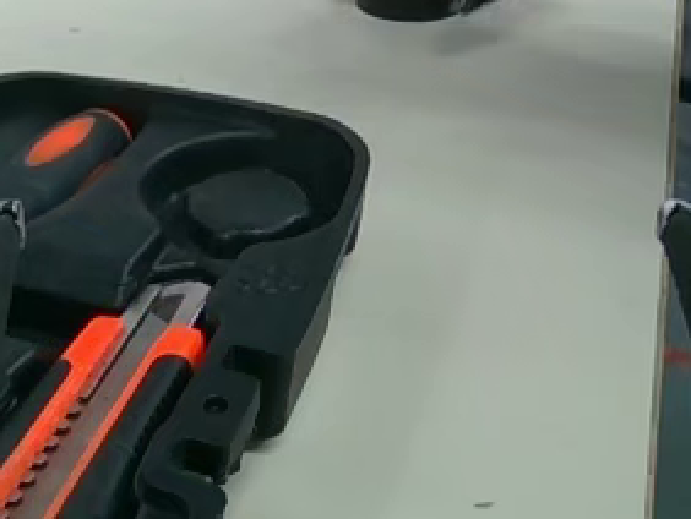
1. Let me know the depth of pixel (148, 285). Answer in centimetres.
Maybe 23.4cm.
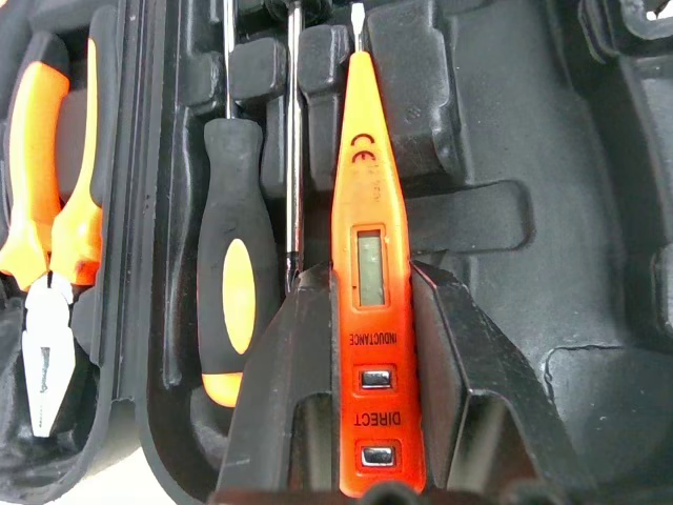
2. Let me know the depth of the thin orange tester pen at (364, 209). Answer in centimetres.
Maybe 9.5cm.
